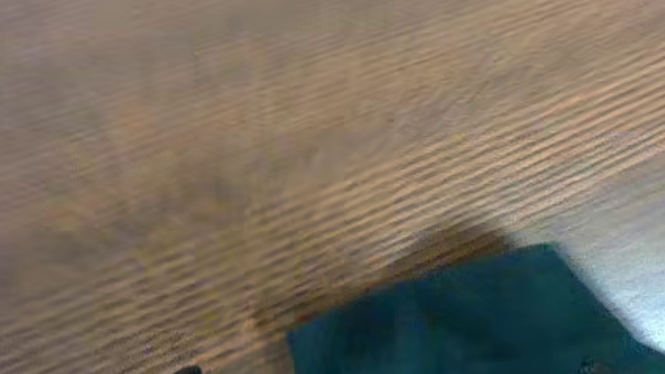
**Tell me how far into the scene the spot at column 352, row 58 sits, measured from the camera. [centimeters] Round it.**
13 cm

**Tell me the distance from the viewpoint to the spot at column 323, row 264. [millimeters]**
122 mm

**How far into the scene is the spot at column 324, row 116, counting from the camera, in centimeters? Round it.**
13 cm

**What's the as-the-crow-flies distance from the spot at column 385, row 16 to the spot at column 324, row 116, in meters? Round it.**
0.03 m

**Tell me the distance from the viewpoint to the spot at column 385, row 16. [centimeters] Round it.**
13 cm

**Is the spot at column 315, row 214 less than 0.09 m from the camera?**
no

